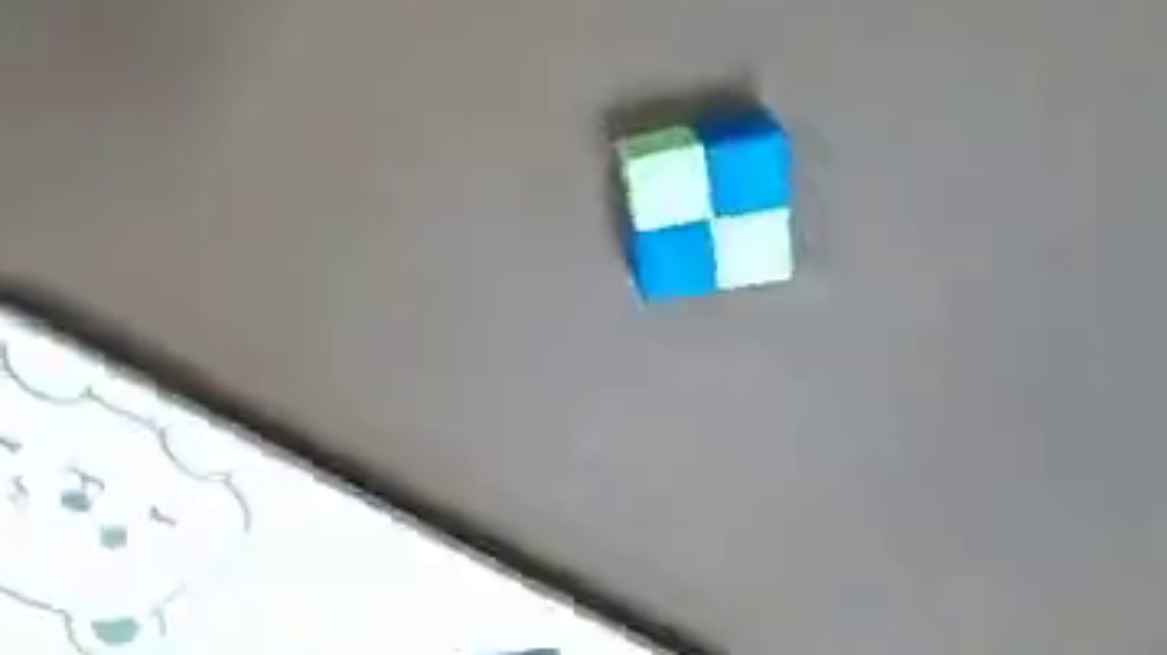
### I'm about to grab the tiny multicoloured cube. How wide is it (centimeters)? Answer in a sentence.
The real width of the tiny multicoloured cube is roughly 4 cm.

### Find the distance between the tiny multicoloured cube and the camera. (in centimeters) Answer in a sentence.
The z-distance from the camera to the tiny multicoloured cube is 32 cm.

